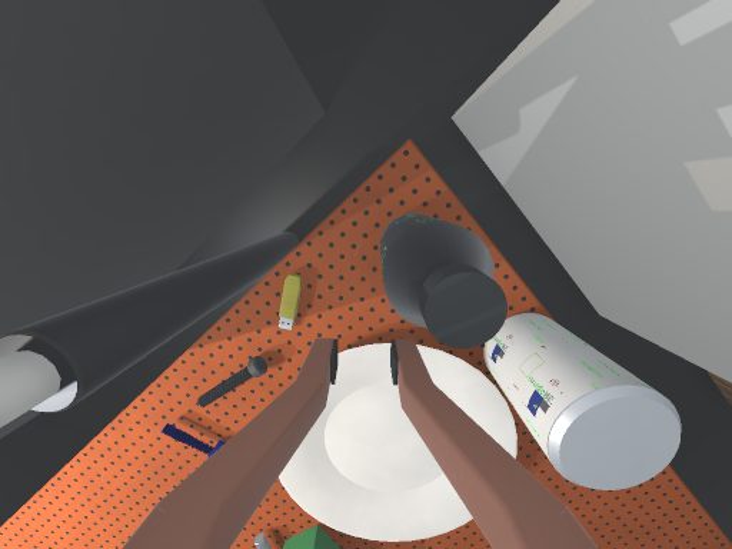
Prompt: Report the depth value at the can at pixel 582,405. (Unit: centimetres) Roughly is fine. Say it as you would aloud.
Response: Sixteen centimetres.

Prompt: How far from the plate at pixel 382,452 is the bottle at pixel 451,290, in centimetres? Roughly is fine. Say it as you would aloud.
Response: Twenty-seven centimetres.

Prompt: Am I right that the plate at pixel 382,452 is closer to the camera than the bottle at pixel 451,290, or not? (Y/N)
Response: N.

